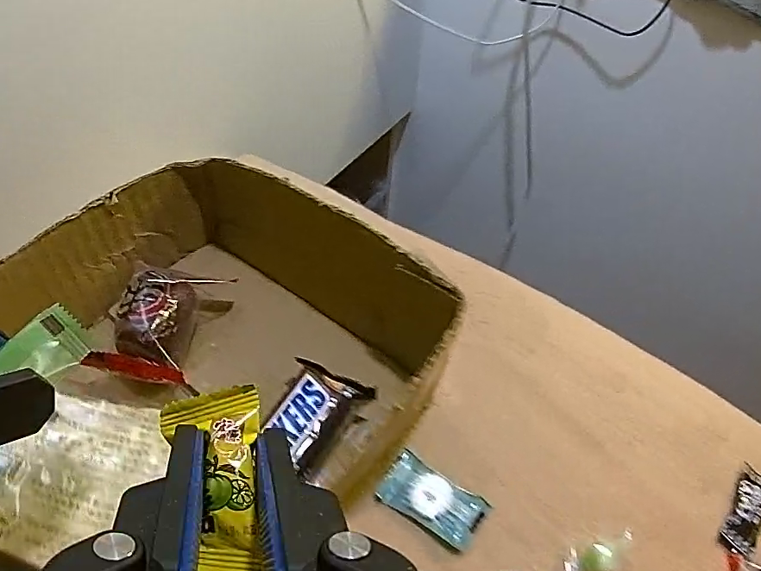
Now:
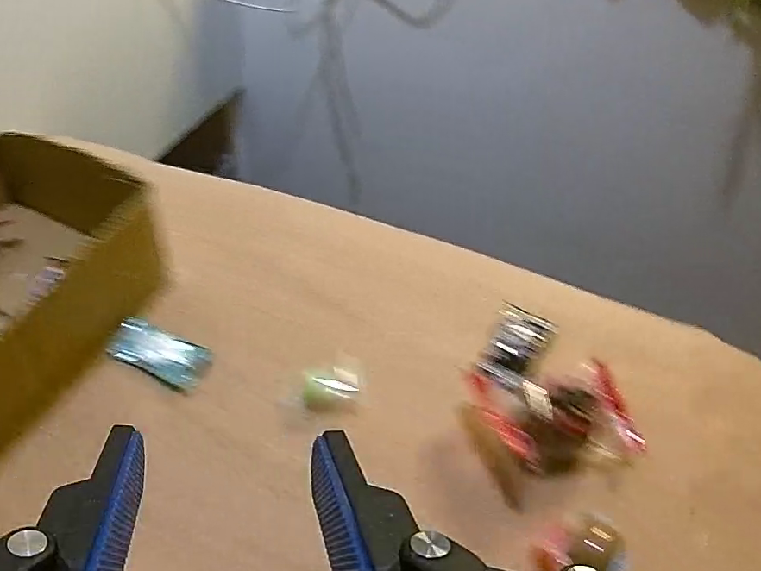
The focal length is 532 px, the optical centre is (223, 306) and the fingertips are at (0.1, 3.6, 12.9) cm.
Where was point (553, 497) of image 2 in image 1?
out of view
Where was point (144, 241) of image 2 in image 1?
[444, 366]
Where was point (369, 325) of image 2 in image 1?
[628, 475]
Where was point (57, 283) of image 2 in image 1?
[356, 420]
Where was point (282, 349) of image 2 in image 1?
[550, 500]
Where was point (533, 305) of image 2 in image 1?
[753, 458]
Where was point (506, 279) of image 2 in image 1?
[733, 424]
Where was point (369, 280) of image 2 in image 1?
[633, 421]
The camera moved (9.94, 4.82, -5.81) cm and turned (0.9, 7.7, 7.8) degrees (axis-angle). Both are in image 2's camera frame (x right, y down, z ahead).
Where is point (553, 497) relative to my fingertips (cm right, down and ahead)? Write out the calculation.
In image 1: out of view, so can't triangulate
Estimated depth: about 18.6 cm
Right of the camera: about 14.2 cm
Down from the camera: about 8.2 cm
Offset = (right, down, depth) - fingertips = (14.2, 8.2, 18.6) - (0.1, 3.6, 12.9) = (14.1, 4.6, 5.7) cm
Would closing now pinch that exact spot? no
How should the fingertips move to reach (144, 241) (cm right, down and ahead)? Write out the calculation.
In image 1: (444, 366)
Lens distortion: large, but it has little effect on this depth
With the camera's turn undone = (444, 366) rotated by (-0.9, -7.7, -7.8) degrees = (371, 347)
Shift in x = 371 - 144 = 227 px
Pixels from centre = 371 - 223 = 148 px
Depth = (focal length * move right - pixels from centre * move ahead) / shift = (532 * 9.94 - 148 * (-5.81)) / 227 = (5288.08 - (-859.88)) / 227 = 6147.96 / 227 = 27.1 cm
Right of the camera = (x - centre x) * depth / focal length = (144 - 223) * 27.1 / 532 = -4.0 cm
Down from the camera = (y - centre y) * depth / focal length = (241 - 306) * 27.1 / 532 = -3.3 cm
Offset = (right, down, depth) - fingertips = (-4.0, -3.3, 27.1) - (0.1, 3.6, 12.9) = (-4.1, -6.9, 14.2) cm
Would closing now pinch that exact spot? no
